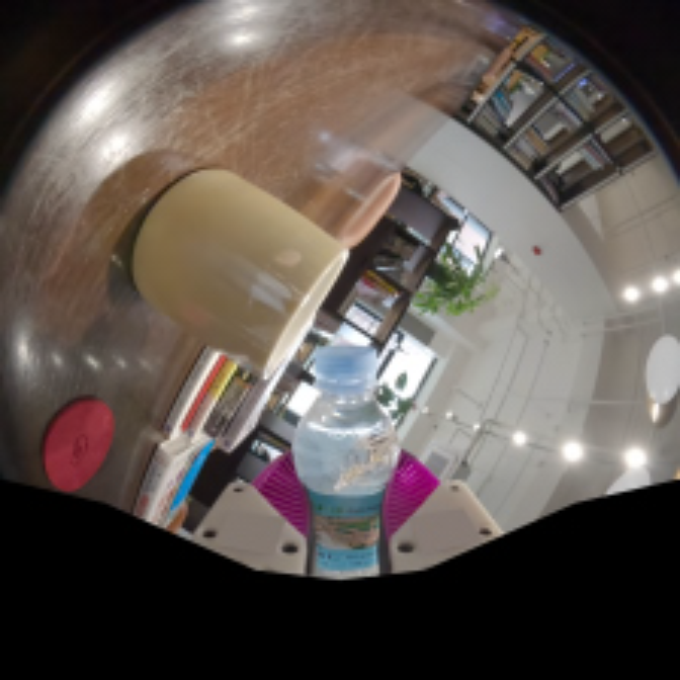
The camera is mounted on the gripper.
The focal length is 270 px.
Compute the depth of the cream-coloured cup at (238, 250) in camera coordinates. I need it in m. 0.091 m
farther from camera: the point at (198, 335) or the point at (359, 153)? the point at (359, 153)
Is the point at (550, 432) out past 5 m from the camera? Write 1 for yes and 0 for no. 0
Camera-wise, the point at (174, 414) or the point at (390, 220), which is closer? the point at (174, 414)
